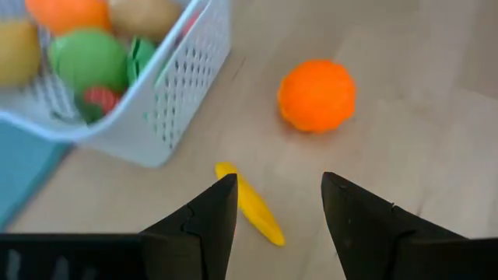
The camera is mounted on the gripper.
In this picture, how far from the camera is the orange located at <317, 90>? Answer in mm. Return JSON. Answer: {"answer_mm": 162}
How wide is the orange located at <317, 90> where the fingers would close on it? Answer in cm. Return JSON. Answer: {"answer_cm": 5.1}
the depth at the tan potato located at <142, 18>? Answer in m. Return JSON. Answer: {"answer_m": 0.188}
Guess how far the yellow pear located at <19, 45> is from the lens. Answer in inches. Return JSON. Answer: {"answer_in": 7.1}
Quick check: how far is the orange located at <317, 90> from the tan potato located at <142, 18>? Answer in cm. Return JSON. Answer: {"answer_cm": 14.0}
